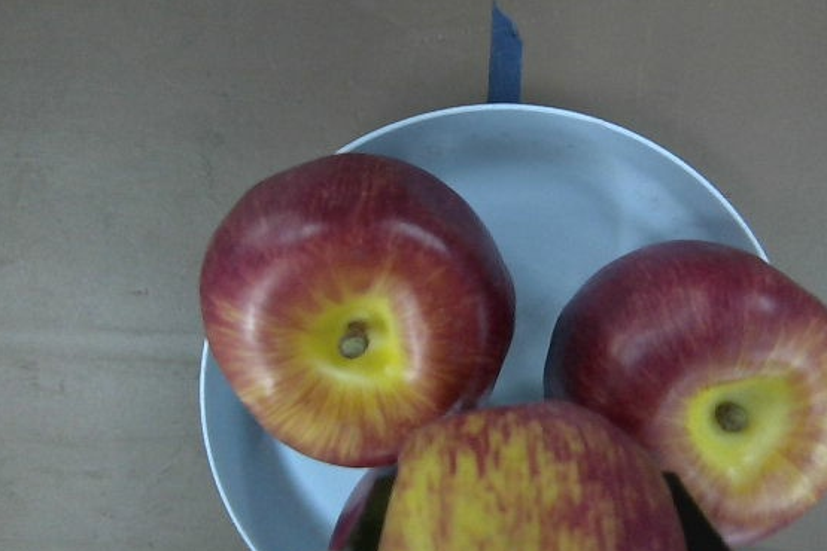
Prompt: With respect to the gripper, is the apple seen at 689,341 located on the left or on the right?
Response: Right

